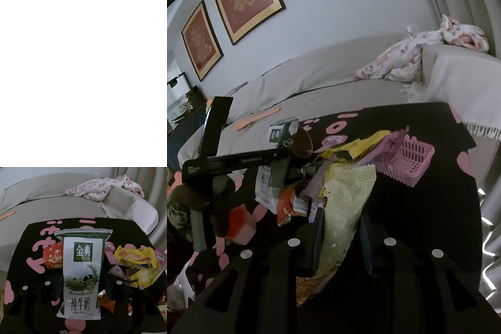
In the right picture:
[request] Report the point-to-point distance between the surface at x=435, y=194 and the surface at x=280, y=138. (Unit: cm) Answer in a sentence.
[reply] The distance from the surface at x=435, y=194 to the surface at x=280, y=138 is 24.4 centimetres.
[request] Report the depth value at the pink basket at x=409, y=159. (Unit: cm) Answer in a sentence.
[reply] Looking through the camera, the pink basket at x=409, y=159 is about 21.5 centimetres away.
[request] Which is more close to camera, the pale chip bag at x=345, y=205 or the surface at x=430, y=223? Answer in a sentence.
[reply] Of the two, the pale chip bag at x=345, y=205 and the surface at x=430, y=223, the one nearest the camera is the pale chip bag at x=345, y=205.
